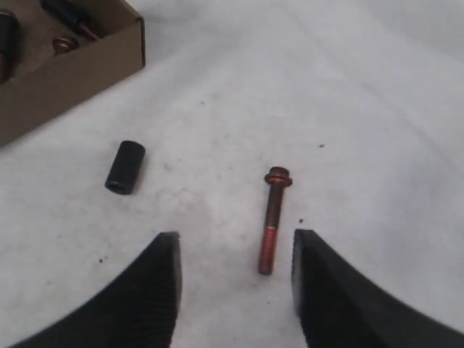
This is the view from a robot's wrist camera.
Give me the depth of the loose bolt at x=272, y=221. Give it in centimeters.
Depth: 24.7 centimeters.
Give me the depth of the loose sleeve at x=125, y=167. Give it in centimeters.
Depth: 23.6 centimeters.
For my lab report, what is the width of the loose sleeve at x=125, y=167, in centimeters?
1.8 centimeters
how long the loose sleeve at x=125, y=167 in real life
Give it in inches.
It comes to about 1.5 inches.
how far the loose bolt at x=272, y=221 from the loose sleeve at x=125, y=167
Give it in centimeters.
roughly 10.6 centimeters
